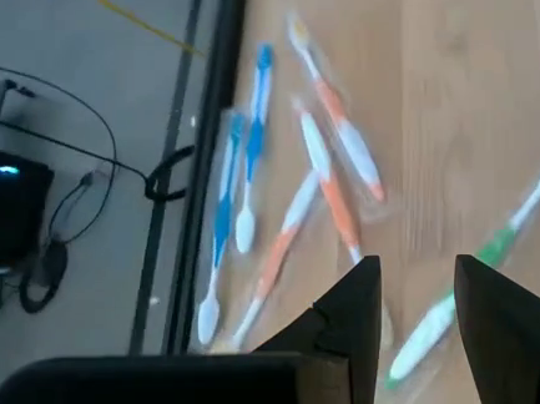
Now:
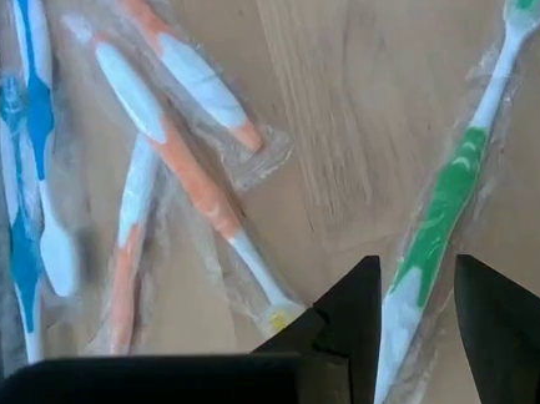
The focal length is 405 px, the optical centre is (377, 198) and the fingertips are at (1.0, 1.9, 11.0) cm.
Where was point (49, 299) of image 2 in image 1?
[232, 251]
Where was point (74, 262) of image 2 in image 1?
[252, 234]
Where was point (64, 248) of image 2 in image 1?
[249, 225]
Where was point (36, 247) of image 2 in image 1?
[232, 218]
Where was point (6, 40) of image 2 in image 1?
[245, 91]
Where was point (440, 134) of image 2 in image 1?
[488, 227]
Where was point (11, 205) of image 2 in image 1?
[223, 188]
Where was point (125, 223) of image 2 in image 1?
[288, 220]
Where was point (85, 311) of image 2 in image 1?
[249, 264]
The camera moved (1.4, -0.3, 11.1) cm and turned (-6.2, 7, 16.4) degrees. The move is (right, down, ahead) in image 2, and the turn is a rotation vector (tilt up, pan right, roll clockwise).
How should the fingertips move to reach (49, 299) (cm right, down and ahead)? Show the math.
In image 1: (232, 251)
Lens distortion: small
Corrected for the turn = (232, 251) rotated by (6.2, -7, -16.4) degrees = (192, 256)
Disparity in x = 192 − 49 = 143 px
Pixels from centre = 192 − 377 = -185 px
Depth = (focal length × move right − pixels from centre × move ahead) ÷ disparity = (405 × 1.4 − (-185) × 11.1) ÷ 143 = (567 − (-2053.5)) ÷ 143 = 2620.5 ÷ 143 = 18.3 cm
Right of the camera ≈ -15.0 cm
Down from the camera ≈ 4.6 cm
From the fingertips = (right, down, depth) − fingertips = (-15.0, 4.6, 18.3) − (1.0, 1.9, 11.0) = (-16.0, 2.7, 7.3) cm
Would the fingertips close on that exact spot? no
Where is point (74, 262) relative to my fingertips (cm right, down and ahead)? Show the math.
In image 1: (252, 234)
Lens distortion: small
Corrected for the turn = (252, 234) rotated by (6.2, -7, -16.4) degrees = (207, 233)
Disparity in x = 207 − 74 = 133 px
Pixels from centre = 207 − 377 = -170 px
Depth = (focal length × move right − pixels from centre × move ahead) ÷ disparity = (405 × 1.4 − (-170) × 11.1) ÷ 133 = (567 − (-1887)) ÷ 133 = 2454 ÷ 133 = 18.5 cm
Right of the camera ≈ -14.0 cm
Down from the camera ≈ 3.0 cm
From the fingertips = (right, down, depth) − fingertips = (-14.0, 3.0, 18.5) − (1.0, 1.9, 11.0) = (-15.0, 1.1, 7.5) cm
Would the fingertips close on that exact spot? no
